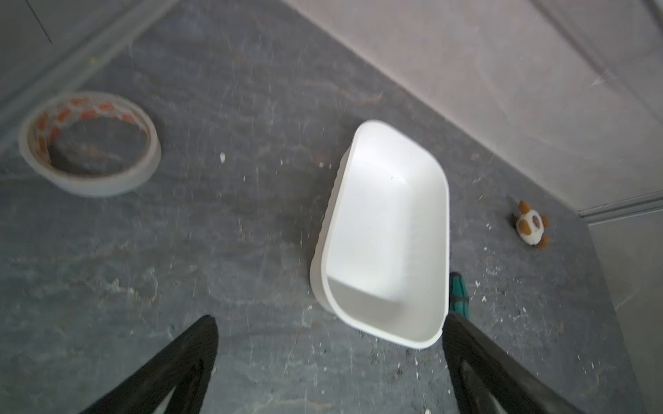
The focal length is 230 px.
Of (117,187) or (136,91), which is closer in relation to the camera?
(117,187)

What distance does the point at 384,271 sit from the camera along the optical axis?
12.94 inches

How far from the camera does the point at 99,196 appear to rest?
0.218 meters

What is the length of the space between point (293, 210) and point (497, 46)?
0.477m

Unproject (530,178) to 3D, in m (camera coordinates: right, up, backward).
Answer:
(0.559, 0.057, -0.650)

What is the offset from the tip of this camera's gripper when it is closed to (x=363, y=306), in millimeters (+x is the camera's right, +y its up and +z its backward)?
(42, -75, -199)

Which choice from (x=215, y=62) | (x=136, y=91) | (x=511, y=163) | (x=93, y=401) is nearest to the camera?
(x=93, y=401)

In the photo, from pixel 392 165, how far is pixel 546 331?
41.6 centimetres

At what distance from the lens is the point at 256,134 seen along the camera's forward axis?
1.062ft

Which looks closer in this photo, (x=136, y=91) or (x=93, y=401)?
(x=93, y=401)

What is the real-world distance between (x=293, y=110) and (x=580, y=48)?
0.525 meters

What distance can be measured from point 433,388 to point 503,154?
56.1 cm

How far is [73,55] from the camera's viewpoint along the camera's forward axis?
0.273m

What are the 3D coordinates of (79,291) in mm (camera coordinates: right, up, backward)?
(-212, -72, -195)

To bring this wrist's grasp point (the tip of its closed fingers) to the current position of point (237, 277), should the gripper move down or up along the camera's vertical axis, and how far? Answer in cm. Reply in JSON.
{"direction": "down", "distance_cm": 2.7}

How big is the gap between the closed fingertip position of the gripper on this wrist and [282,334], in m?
0.181

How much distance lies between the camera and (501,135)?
567 millimetres

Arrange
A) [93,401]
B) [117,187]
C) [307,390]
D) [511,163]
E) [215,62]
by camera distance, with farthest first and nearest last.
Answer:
[511,163] → [215,62] → [307,390] → [117,187] → [93,401]

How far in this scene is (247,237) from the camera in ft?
0.880

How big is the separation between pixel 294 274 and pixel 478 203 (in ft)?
1.398

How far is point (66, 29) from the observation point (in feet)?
0.903

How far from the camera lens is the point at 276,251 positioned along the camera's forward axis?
0.904 ft

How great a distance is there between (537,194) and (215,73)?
32.06 inches

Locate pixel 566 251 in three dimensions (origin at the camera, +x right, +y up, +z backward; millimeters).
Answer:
(590, -121, -580)

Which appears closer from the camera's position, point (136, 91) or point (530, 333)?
point (136, 91)

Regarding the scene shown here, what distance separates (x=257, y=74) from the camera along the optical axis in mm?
365

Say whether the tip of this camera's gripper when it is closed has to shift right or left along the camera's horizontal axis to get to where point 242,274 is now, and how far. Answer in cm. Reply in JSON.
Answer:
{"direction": "left", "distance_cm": 9.5}
